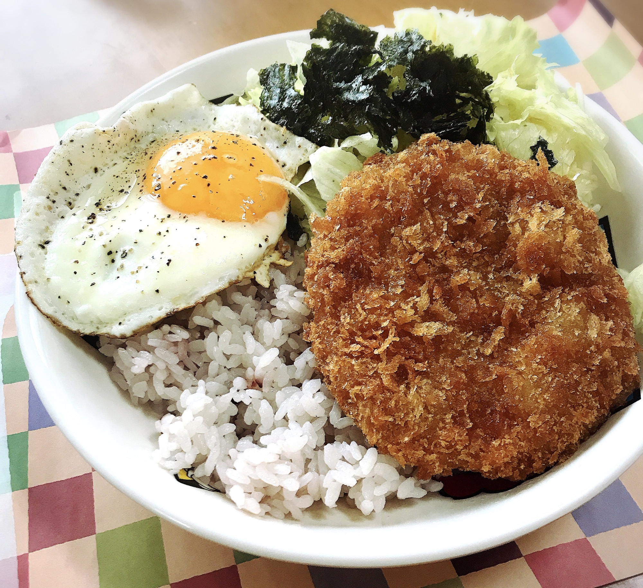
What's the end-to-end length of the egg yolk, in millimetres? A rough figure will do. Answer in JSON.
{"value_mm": 45}
